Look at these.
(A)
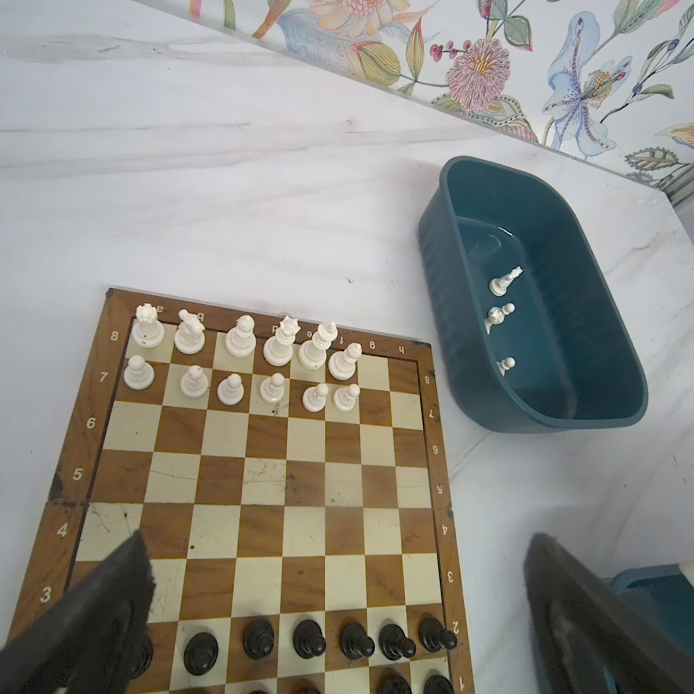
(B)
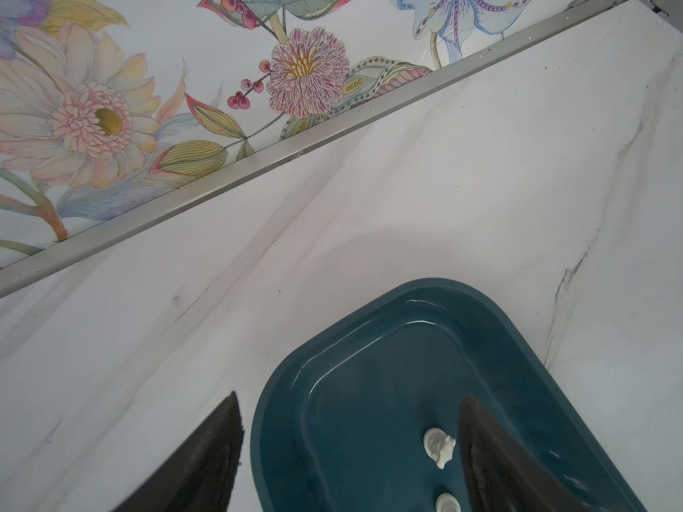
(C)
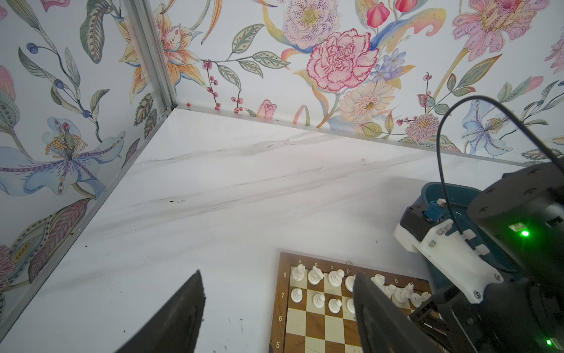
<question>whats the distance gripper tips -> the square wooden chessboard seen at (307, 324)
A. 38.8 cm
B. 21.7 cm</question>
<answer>B</answer>
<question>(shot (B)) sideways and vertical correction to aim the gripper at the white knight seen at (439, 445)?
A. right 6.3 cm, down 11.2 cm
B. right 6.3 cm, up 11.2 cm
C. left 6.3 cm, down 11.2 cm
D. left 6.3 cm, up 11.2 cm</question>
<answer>A</answer>
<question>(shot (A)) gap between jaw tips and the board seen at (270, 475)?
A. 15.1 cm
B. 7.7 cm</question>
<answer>A</answer>
